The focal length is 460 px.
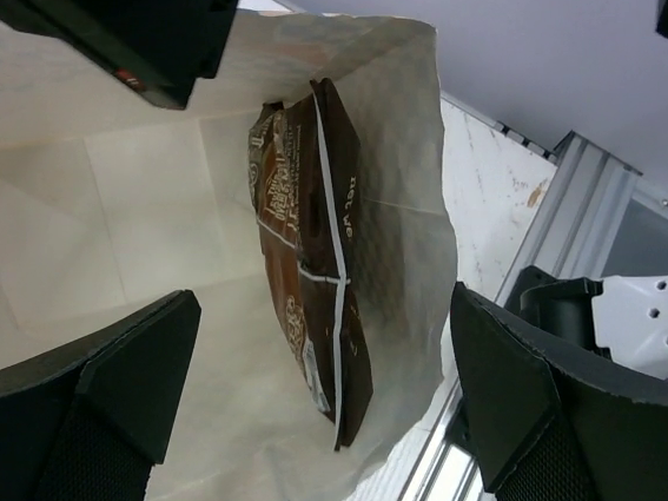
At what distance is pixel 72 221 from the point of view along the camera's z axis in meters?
0.412

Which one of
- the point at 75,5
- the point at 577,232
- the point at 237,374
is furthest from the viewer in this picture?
the point at 577,232

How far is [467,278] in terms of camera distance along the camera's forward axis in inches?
18.75

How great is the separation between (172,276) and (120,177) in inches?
3.95

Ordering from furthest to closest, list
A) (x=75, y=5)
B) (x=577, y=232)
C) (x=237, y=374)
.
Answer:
1. (x=577, y=232)
2. (x=237, y=374)
3. (x=75, y=5)

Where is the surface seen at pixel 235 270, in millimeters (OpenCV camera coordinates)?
(-94, 19, 442)

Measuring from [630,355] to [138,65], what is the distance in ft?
0.996

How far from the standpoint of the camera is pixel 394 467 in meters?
0.402

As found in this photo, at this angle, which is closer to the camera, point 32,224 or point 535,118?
point 32,224

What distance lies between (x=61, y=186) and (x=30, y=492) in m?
0.389

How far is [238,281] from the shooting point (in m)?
0.440

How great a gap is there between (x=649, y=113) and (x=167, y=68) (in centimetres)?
55.7

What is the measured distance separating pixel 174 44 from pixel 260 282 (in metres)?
0.345

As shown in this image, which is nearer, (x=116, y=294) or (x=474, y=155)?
(x=116, y=294)

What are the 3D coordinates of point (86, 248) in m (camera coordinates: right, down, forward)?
(-0.224, -0.002, 0.417)

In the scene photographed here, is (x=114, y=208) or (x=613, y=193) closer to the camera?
(x=114, y=208)

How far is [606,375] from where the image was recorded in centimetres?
7.8

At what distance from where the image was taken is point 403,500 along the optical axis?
38.8 centimetres

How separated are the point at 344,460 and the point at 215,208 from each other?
288 mm

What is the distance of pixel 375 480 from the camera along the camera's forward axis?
39.4 centimetres

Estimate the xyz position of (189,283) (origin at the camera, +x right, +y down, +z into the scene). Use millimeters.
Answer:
(-135, 31, 431)

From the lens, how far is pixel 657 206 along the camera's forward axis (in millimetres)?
539

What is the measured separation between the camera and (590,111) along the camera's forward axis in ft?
1.729
